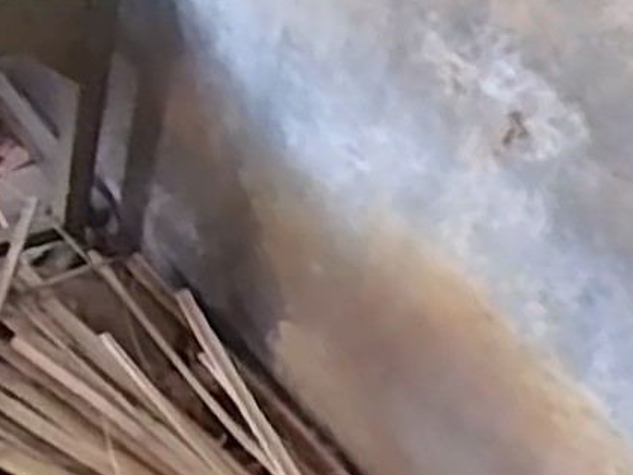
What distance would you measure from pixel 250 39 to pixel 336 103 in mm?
113

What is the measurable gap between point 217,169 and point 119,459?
0.309 m

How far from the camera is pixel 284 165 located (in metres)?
1.143

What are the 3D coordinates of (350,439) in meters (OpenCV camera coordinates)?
(0.031, 0.198, 1.214)

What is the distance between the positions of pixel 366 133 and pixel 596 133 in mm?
237

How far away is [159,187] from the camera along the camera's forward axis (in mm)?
1350

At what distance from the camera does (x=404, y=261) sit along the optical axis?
1056 millimetres

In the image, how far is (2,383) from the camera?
1.176 m

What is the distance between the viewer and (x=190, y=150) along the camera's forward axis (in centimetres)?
128.2

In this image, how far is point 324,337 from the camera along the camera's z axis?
1.196m

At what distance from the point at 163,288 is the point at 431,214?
0.399 metres

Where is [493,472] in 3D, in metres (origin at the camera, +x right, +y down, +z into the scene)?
(0.149, 0.200, 1.072)

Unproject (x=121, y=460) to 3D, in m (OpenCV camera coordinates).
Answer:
(-0.186, 0.212, 1.148)

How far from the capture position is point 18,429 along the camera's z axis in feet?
3.744

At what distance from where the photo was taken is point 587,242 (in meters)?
0.885

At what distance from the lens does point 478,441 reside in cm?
107.0

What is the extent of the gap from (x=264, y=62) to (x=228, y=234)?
0.246 metres

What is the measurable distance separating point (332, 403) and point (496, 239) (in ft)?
1.079
